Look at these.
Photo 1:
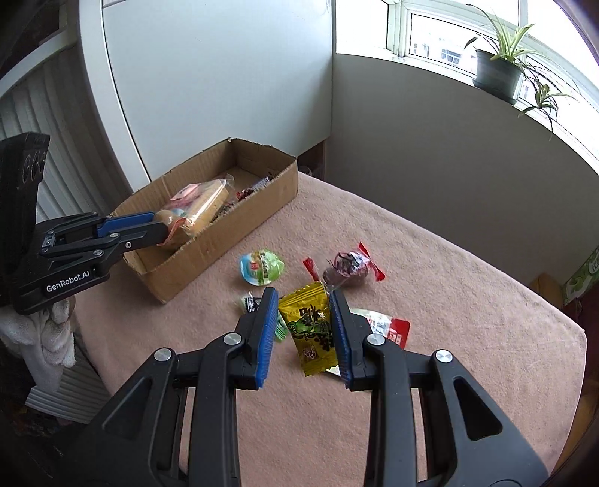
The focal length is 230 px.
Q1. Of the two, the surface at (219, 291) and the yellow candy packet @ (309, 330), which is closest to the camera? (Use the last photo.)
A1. The yellow candy packet @ (309, 330).

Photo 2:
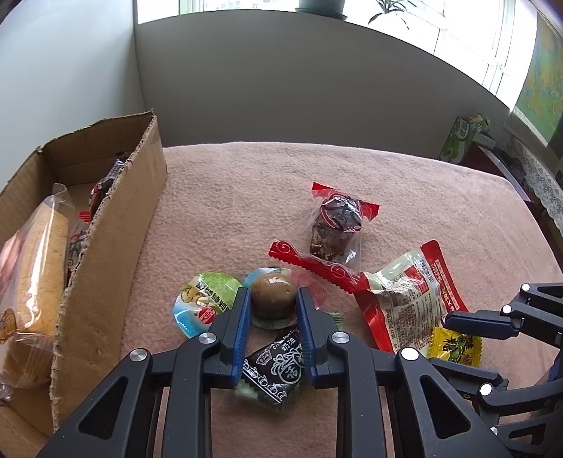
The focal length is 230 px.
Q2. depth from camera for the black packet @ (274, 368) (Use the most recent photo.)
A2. 9.5cm.

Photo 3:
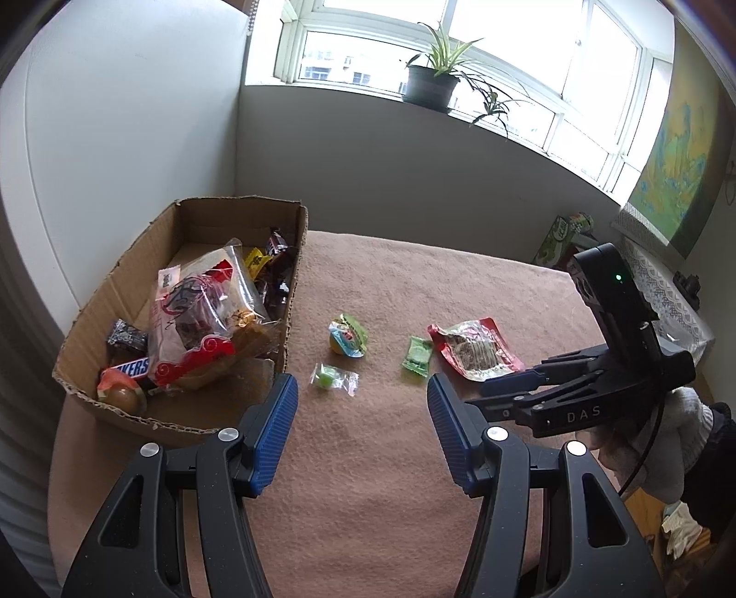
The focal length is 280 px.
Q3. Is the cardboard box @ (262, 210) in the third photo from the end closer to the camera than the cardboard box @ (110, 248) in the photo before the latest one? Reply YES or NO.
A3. NO.

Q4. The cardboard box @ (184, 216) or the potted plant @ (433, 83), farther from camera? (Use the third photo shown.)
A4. The potted plant.

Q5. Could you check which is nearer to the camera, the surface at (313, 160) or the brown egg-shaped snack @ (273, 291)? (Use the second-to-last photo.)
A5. The brown egg-shaped snack @ (273, 291).

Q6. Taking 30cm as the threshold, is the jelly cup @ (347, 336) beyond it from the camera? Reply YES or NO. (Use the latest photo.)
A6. NO.

